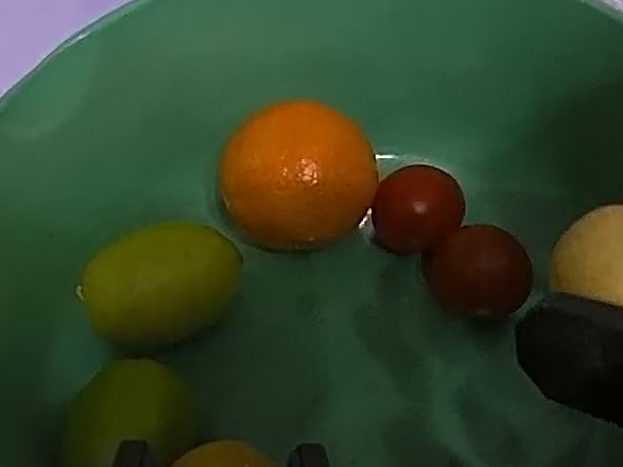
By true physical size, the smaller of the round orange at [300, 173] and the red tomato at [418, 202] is the red tomato.
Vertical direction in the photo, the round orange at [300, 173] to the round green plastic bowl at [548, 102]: up.
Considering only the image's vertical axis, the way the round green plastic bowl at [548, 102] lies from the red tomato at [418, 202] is up.
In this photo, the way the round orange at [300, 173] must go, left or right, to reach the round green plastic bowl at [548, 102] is right.
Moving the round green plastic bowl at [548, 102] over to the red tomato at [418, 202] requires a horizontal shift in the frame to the left.
